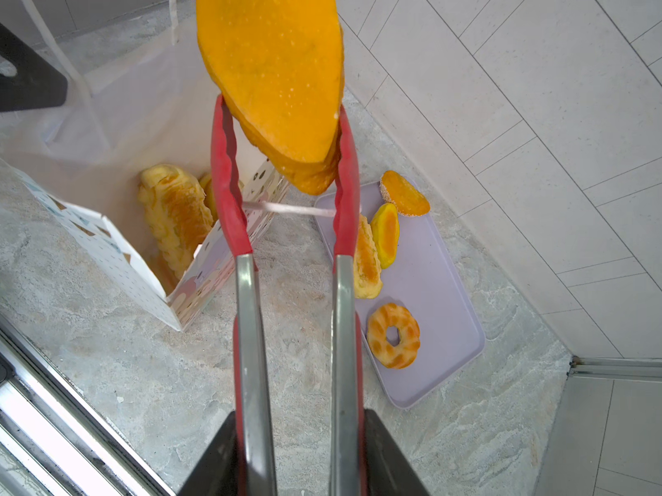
distance camera the point at (601, 286)
Give it in mm. Answer in JSON.
=> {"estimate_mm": 633}
Give me the range from the camera to the point at (437, 462). Give it in mm. Answer in JSON.
=> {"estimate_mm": 481}
delta depth the point at (416, 275) vs the point at (244, 106)? Give it in mm. Answer in JSON.
=> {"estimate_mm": 470}
What's the distance to the point at (524, 69) from the camera position? Give it in mm. Answer in JSON.
=> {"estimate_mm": 507}
Can you tell how far the point at (95, 265) is from the camera? Give it in mm. Answer in JSON.
=> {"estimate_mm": 343}
